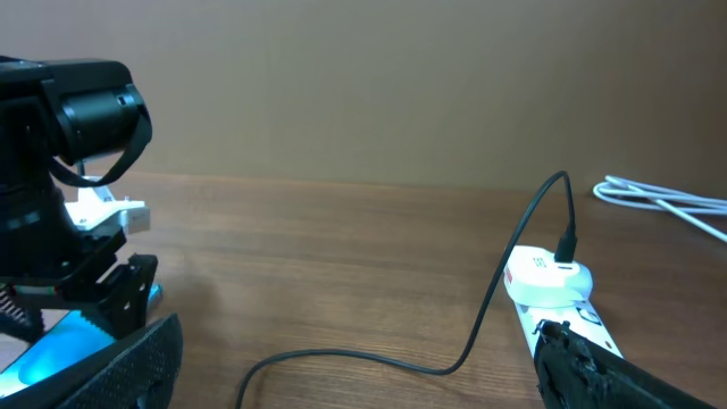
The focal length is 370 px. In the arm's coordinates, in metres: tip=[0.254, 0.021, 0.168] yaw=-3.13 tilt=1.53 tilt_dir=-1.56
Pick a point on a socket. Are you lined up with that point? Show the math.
Socket: at (558, 283)
Where the gripper would land if lowered vertically: below the image
Gap right in the image ≈ 0.173 m
Gap up in the image ≈ 0.186 m
Image right, in the arm's axes = (cos(yaw), sin(yaw)) = (cos(-3.13), sin(-3.13)) = (-1.000, -0.012)
Image up, in the arm's axes = (-sin(yaw), cos(yaw)) = (0.012, -1.000)
Move = gap right × image right + gap up × image up = 0.173 × (-1.000, -0.012) + 0.186 × (0.012, -1.000) = (-0.171, -0.188) m
Goal = tip + move = (0.254, 0.021) + (-0.171, -0.188) = (0.083, -0.167) m
Distance to move = √((-0.171)² + (-0.188)²) = 0.254 m
Lined up (within 0.02 m)? 0.254 ≥ 0.02, so no
